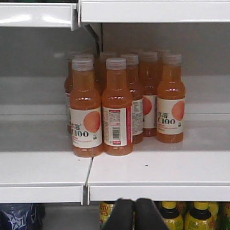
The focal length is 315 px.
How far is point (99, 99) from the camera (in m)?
0.63
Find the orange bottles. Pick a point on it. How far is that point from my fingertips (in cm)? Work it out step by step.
Where the fingertips would meet: pixel (134, 221), depth ≈ 12.0 cm
Orange bottles: pixel (117, 108), depth ≈ 62.5 cm
Ahead = object depth - fingertip depth = 62.5 - 12.0 = 50.5 cm
Right of the fingertips ≈ -3.3 cm
Down from the fingertips ≈ -9.9 cm
Distance = sqrt(ahead^2 + right^2 + down^2) = sqrt(50.5^2 + (-3.3)^2 + (-9.9)^2) = 51.6 cm
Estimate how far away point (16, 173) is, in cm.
60.1
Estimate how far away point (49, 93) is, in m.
0.85
